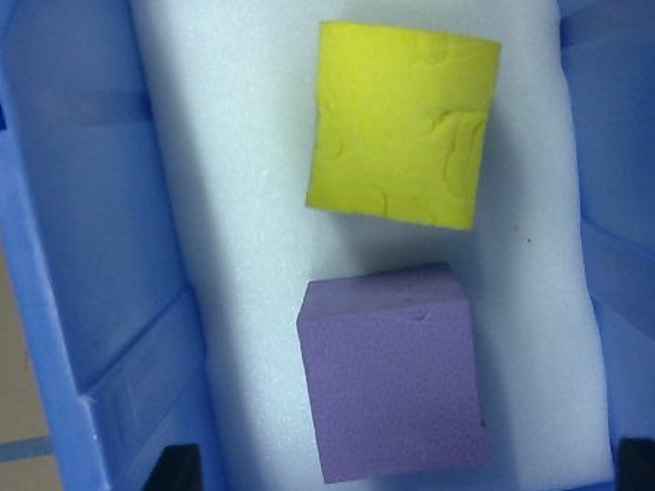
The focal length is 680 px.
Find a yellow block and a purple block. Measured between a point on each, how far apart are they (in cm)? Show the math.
Yellow block: at (402, 125), depth ≈ 22.3 cm
Purple block: at (393, 373), depth ≈ 23.6 cm
Difference in the image plane ≈ 8.4 cm
Depth difference = 23.6 - 22.3 = 1.3 cm
Distance = √(difference in the image plane² + depth difference²) = √(8.4² + 1.3²) = 8.5 cm
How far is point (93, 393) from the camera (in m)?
0.20
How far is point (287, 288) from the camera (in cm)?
29.5
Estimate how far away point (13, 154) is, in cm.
18.3
